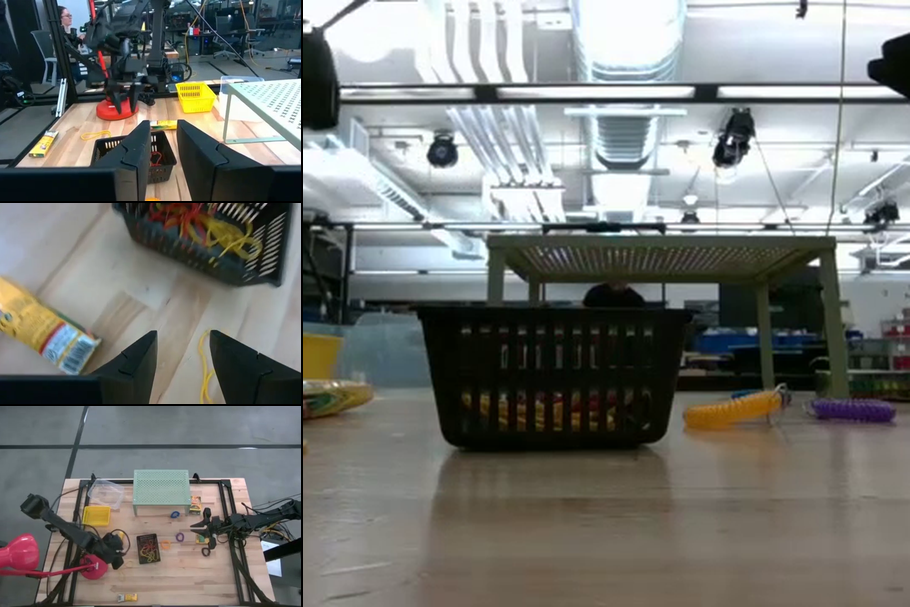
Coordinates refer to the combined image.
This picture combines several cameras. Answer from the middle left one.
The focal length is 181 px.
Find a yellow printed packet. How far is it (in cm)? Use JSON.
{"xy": [37, 332], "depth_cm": 13.2}
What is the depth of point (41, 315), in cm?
13.6
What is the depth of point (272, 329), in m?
0.207
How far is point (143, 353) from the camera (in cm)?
7.3
